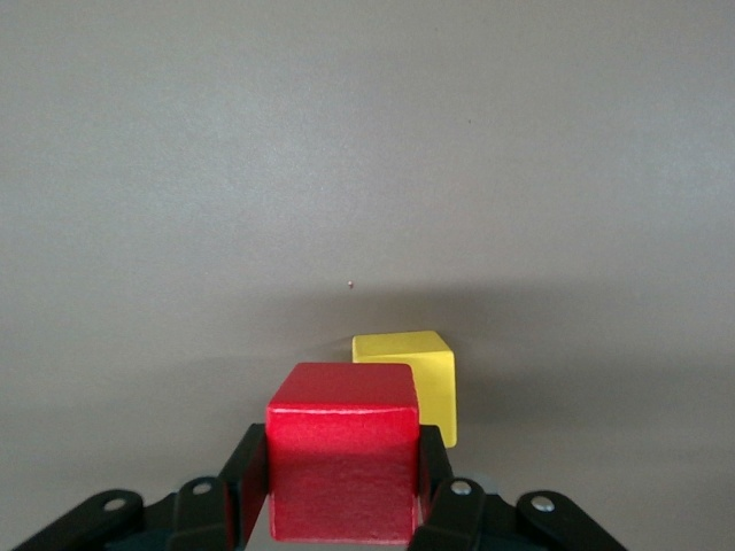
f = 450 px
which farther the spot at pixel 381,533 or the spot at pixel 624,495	The spot at pixel 624,495
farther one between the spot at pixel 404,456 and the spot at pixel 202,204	The spot at pixel 202,204
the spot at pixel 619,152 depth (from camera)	25.5 centimeters
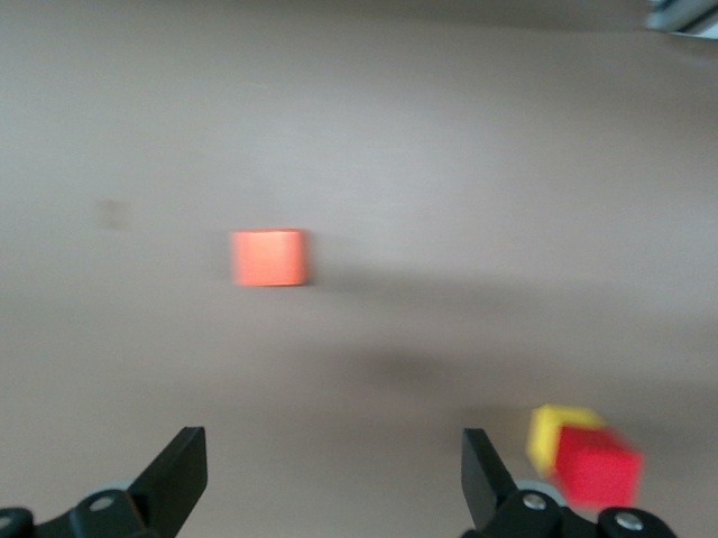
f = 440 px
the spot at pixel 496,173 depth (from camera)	41.5 centimeters
